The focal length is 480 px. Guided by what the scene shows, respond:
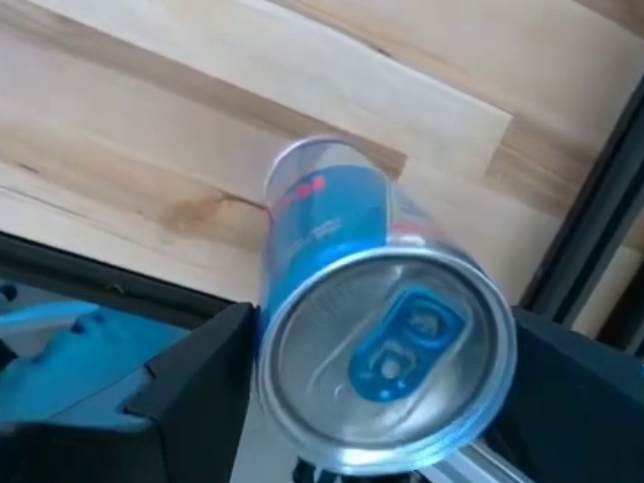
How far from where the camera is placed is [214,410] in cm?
7.7

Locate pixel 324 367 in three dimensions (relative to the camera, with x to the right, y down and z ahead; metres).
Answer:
(0.001, 0.026, 0.097)

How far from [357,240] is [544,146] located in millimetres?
169

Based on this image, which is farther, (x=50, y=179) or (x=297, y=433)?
(x=50, y=179)

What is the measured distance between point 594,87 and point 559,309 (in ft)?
0.355

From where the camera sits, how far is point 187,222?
0.222m

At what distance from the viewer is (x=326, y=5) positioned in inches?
7.66

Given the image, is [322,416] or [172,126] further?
[172,126]

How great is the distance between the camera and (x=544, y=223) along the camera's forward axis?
23.7 centimetres

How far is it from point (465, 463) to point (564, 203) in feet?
0.438

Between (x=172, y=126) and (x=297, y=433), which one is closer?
(x=297, y=433)

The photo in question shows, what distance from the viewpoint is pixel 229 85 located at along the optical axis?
202 millimetres

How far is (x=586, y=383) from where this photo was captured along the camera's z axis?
7.1 centimetres

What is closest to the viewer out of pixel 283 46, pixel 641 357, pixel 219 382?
pixel 219 382

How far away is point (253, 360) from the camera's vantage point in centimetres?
9.7

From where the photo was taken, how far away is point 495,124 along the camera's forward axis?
217 mm

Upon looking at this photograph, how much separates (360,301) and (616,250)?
7.46 inches

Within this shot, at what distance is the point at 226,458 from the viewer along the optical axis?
0.085m

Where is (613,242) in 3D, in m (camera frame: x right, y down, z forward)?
(0.141, 0.001, 0.224)

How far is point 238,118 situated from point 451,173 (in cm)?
10.1

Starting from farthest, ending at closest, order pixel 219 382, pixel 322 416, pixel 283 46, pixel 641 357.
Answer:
pixel 641 357
pixel 283 46
pixel 322 416
pixel 219 382

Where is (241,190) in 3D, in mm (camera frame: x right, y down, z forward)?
(-37, -23, 219)

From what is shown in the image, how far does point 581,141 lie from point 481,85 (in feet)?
0.193
